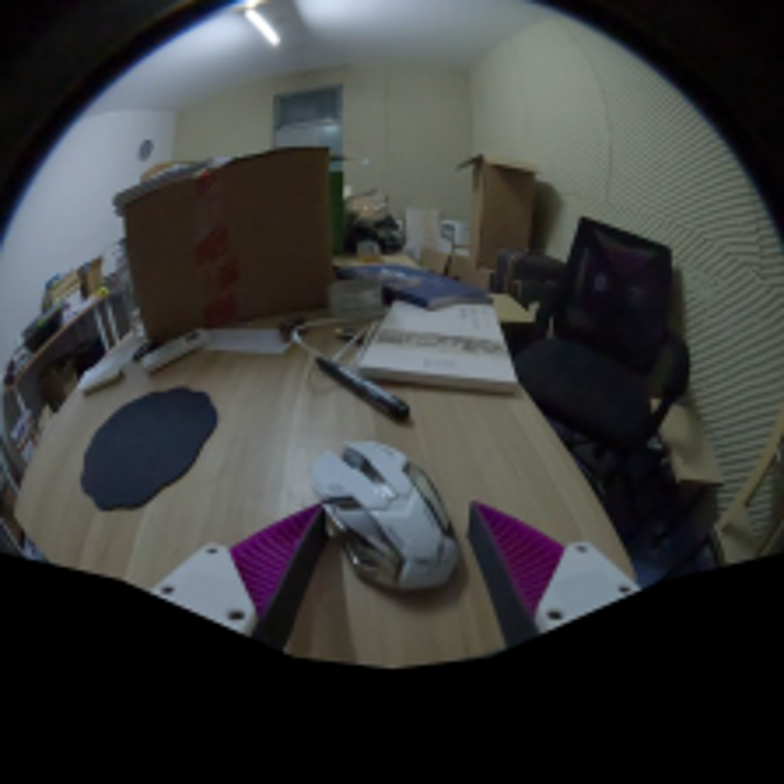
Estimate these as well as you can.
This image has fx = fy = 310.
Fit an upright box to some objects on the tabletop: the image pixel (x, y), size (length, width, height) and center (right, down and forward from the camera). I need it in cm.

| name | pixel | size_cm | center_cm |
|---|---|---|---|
| white computer mouse | [386, 512] | [8.9, 6.3, 5.3] | [-0.4, 7.9, 16.9] |

